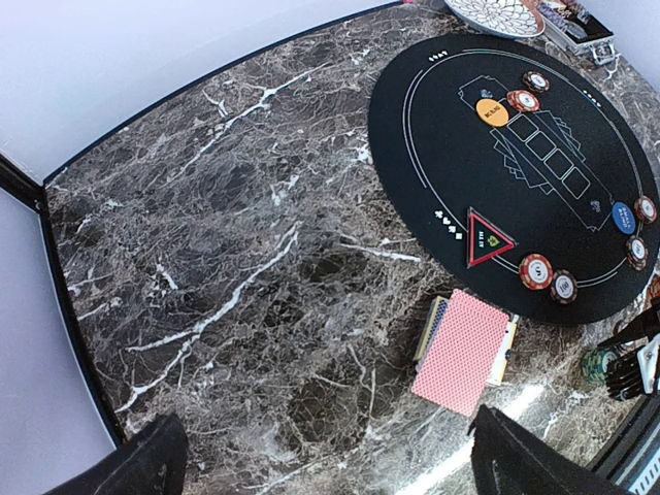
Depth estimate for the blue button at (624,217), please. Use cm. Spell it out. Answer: thirty-six centimetres
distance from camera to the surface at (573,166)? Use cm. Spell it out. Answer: forty centimetres
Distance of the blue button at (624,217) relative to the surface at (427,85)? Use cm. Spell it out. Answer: thirty-four centimetres
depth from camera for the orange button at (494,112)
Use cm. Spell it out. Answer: forty-two centimetres
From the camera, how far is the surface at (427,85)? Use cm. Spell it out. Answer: forty-four centimetres
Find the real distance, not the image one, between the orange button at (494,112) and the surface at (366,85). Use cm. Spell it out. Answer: eighteen centimetres
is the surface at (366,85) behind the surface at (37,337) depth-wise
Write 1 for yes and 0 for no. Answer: 1
